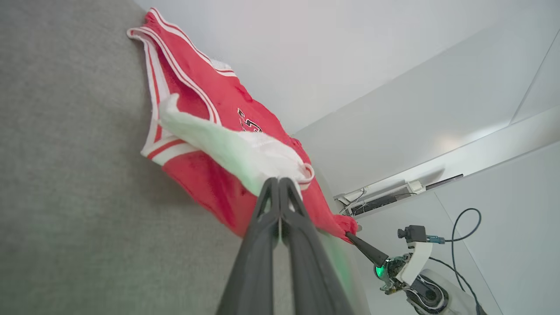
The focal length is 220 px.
- Say how far point (168,242) is from point (143,96). In cm, please. Number only.
= 14
- What's the distance from my viewpoint to point (109,164)? In cm, please. Number only.
= 15
- Now find how far point (77,167) is from point (123,172). In cm, please. Number only.
= 3
- which one closer to camera, point (47,212) or point (123,172)?
= point (47,212)
- Roughly how far is point (47,212) from point (167,268) in the actual scene? In cm, please. Number only.
= 8
- Of the two, point (167,268) and point (143,96), which is closest to the camera?
= point (167,268)
- what's the gap in depth from point (77,167) to point (168,242)
In cm, please. Number only.
= 3
